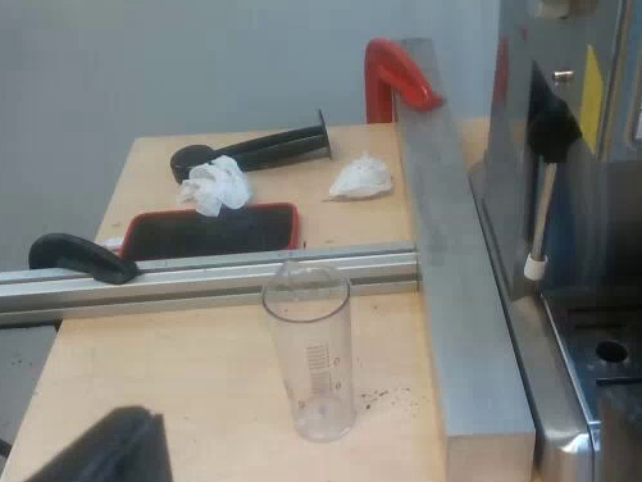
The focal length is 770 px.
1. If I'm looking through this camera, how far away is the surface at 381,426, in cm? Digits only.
50.1
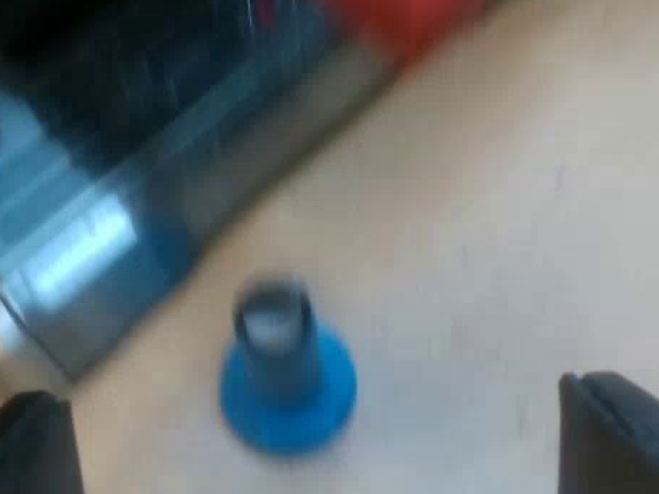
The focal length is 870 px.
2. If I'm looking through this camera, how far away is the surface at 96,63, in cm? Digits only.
31.5
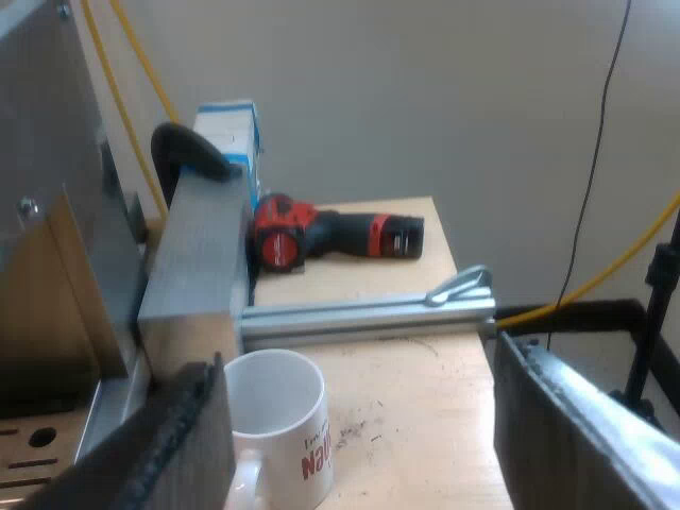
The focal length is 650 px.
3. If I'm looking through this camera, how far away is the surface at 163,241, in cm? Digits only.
64.6
